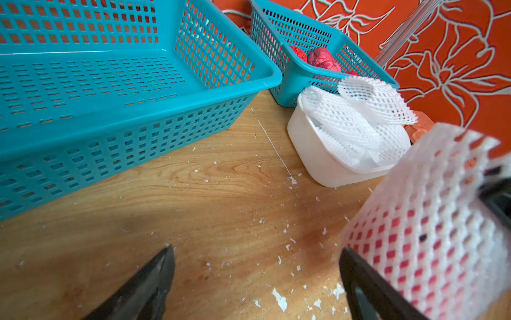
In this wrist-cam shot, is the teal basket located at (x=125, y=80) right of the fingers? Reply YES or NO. NO
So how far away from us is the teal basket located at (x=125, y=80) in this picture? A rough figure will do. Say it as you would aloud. twenty-five centimetres
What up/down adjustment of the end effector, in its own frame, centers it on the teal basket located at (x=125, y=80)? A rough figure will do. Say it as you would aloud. up by six centimetres
